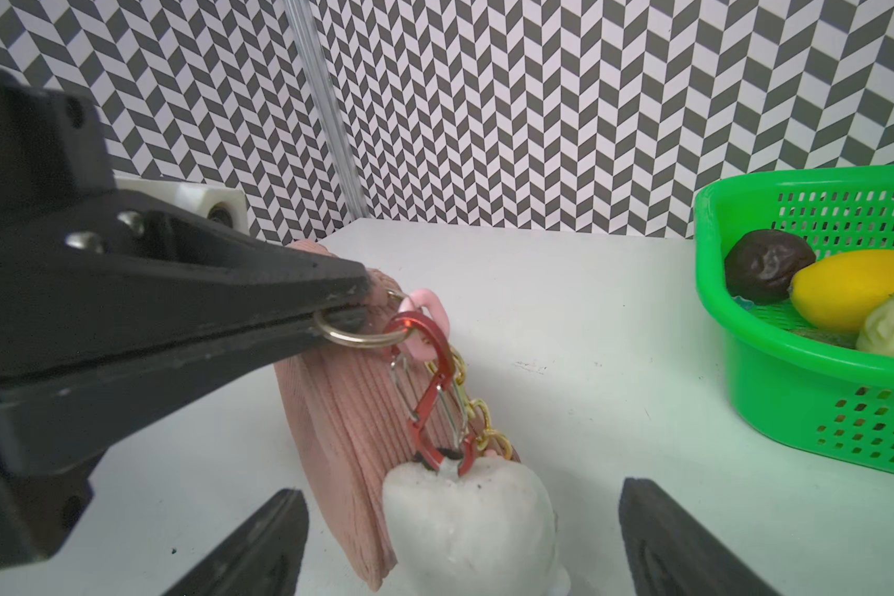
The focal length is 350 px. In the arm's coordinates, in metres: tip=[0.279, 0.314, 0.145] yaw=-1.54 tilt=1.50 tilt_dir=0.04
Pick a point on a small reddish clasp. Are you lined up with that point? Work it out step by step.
Small reddish clasp: at (409, 320)
Where the gripper would land if lowered straight down: (446, 523)
Gap right in the picture ≈ -0.002 m
Gap up in the picture ≈ 0.027 m
Picture right, in the arm's axes = (cos(yaw), sin(yaw)) = (cos(-1.54), sin(-1.54)) = (0.031, -1.000)
Picture up, in the arm's axes = (-sin(yaw), cos(yaw)) = (1.000, 0.031)
Move = gap right × picture right + gap up × picture up = -0.002 × (0.031, -1.000) + 0.027 × (1.000, 0.031) = (0.027, 0.003) m
New position = tip + move = (0.279, 0.314) + (0.027, 0.003) = (0.306, 0.317) m
Length of the move = √(0.027² + 0.003²) = 0.027 m
Lined up (within 0.02 m)? 0.027 ≥ 0.02, so no
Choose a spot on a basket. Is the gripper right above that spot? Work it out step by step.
Basket: at (829, 398)
Where the gripper would land if lowered straight down: (446, 523)
Gap right in the picture ≈ 0.191 m
Gap up in the picture ≈ 0.074 m
Picture right, in the arm's axes = (cos(yaw), sin(yaw)) = (cos(-1.54), sin(-1.54)) = (0.031, -1.000)
Picture up, in the arm's axes = (-sin(yaw), cos(yaw)) = (1.000, 0.031)
Move = gap right × picture right + gap up × picture up = 0.191 × (0.031, -1.000) + 0.074 × (1.000, 0.031) = (0.080, -0.189) m
New position = tip + move = (0.279, 0.314) + (0.080, -0.189) = (0.359, 0.125) m
Length of the move = √(0.080² + (-0.189)²) = 0.205 m
Lined up (within 0.02 m)? 0.205 ≥ 0.02, so no
